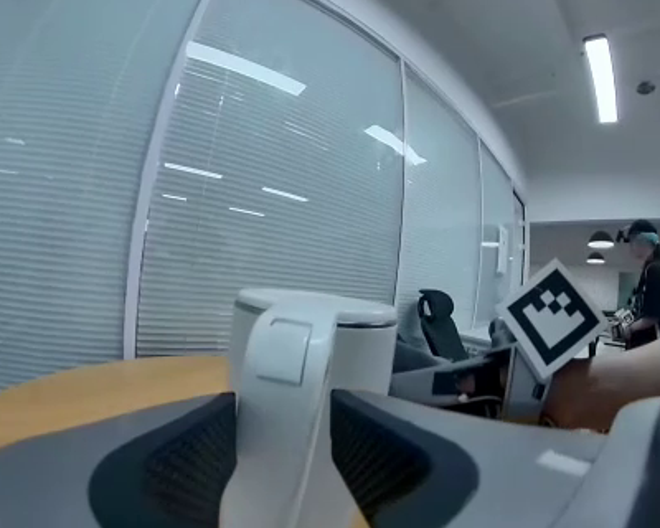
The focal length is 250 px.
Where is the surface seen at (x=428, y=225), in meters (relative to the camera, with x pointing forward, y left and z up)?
(1.420, -0.570, 0.225)

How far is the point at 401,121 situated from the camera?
1.294 metres

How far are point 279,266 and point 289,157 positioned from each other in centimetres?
40.2

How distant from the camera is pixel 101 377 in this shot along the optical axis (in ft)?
1.250

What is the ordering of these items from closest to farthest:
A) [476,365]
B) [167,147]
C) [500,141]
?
[476,365]
[167,147]
[500,141]

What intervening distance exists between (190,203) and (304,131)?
20.59 inches

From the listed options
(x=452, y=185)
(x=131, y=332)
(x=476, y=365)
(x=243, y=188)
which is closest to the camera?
(x=476, y=365)

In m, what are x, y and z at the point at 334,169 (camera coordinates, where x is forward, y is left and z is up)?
(0.993, -0.023, 0.389)

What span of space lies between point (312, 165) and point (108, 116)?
71.3cm

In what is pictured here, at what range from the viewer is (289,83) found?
0.860 metres

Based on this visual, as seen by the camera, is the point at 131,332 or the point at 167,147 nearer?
the point at 131,332

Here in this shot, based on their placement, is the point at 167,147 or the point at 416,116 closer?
the point at 167,147

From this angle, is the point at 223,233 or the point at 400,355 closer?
the point at 400,355

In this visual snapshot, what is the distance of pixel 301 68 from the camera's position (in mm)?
893

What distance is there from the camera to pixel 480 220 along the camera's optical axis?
1.970m

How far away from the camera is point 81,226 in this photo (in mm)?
464

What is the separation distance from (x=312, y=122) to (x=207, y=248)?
0.648 meters

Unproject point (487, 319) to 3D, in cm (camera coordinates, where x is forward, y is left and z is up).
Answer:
(214.0, -147.0, -49.3)

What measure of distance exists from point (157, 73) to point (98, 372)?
889 millimetres

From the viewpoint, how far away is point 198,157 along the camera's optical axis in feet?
2.190

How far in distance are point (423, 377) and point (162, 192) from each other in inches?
29.76

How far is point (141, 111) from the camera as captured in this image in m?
0.546

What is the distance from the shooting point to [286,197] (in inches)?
33.81
